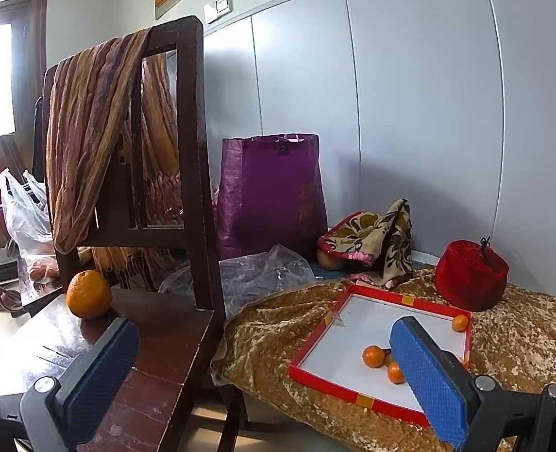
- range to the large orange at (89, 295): 41.5 cm
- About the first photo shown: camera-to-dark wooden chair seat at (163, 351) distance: 37.5 cm
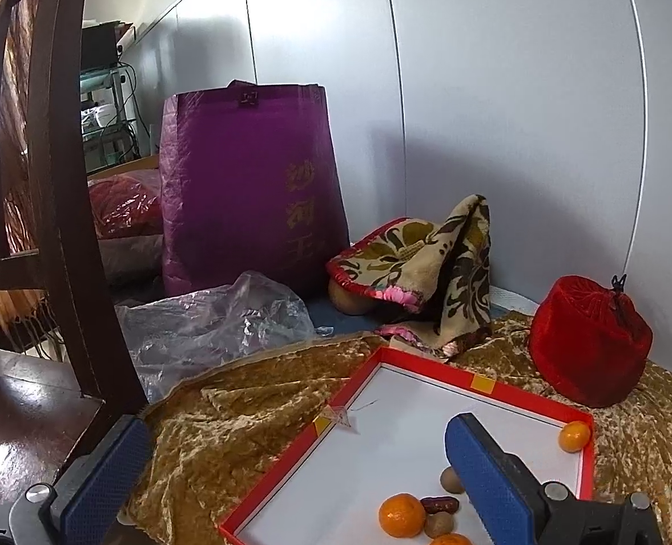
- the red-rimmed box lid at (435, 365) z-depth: 35.7 cm
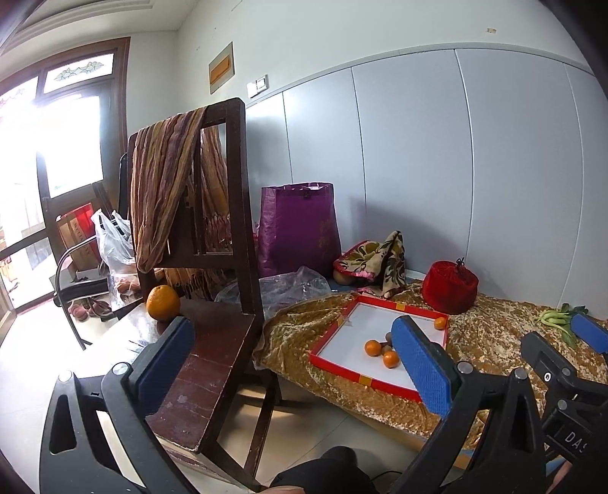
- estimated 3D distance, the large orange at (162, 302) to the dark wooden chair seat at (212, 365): 20.6 cm
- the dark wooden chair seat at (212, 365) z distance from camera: 35.9 cm
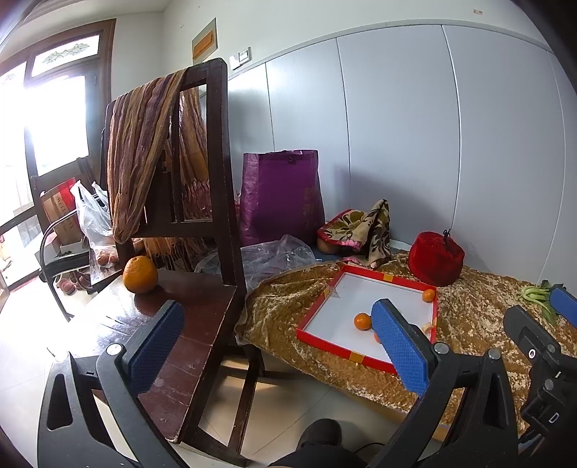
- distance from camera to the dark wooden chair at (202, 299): 41.1 cm
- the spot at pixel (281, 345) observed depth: 40.5 cm
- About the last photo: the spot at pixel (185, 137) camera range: 46.1 cm
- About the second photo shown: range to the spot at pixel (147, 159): 96.0 cm
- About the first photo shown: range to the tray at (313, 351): 45.8 cm
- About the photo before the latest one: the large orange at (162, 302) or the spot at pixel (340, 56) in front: the large orange at (162, 302)
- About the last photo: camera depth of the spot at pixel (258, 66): 84.4 cm
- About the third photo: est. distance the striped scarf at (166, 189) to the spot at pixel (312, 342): 49.4 cm
